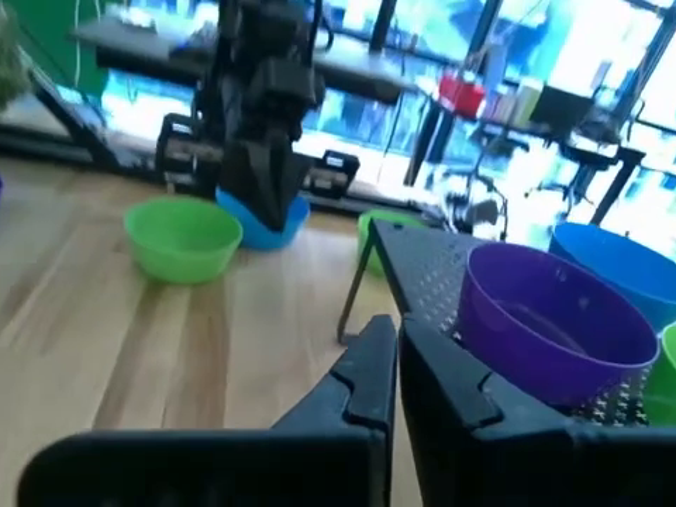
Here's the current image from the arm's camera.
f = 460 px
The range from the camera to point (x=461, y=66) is 329 cm.
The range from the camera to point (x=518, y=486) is 5 cm.
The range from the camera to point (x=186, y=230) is 54 cm.
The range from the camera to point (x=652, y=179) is 400 cm.
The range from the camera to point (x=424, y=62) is 336 cm.
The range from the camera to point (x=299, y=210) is 61 cm.
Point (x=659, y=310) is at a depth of 30 cm.
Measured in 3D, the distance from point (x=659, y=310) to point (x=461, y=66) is 337 cm.
